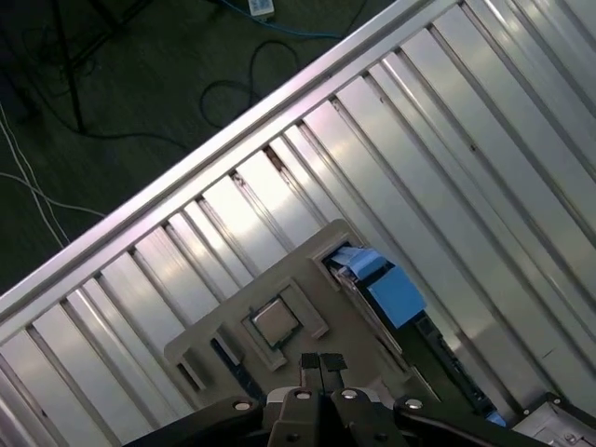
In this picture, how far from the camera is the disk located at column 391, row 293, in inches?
7.5 in
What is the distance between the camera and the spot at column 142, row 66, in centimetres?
118.9 cm
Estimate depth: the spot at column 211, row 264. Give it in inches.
13.7 in
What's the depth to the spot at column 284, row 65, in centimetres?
120.7 cm
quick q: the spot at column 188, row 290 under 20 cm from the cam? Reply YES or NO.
NO
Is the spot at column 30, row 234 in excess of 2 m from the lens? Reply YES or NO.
NO
